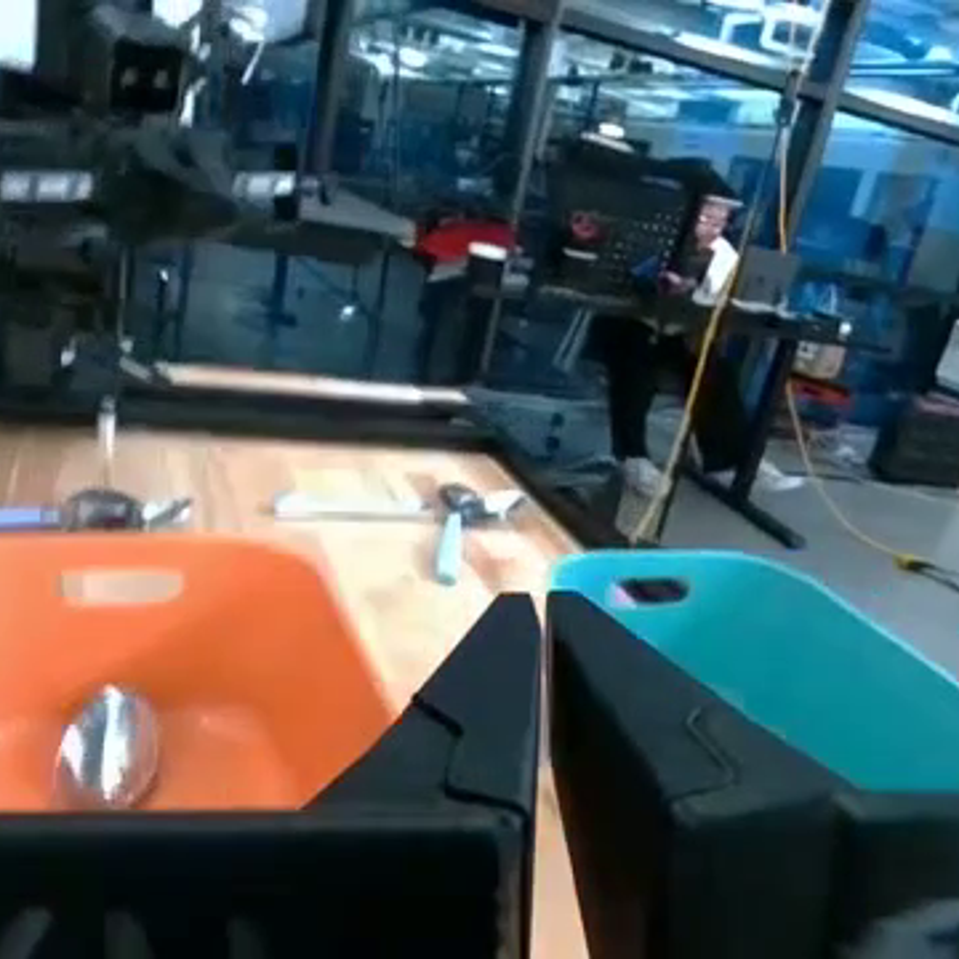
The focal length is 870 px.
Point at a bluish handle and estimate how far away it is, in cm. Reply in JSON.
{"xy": [14, 518], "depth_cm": 48.2}
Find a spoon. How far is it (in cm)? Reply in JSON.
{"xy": [110, 744], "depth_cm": 30.6}
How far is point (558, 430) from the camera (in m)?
3.838
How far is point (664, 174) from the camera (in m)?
2.409
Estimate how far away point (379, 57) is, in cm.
331.3
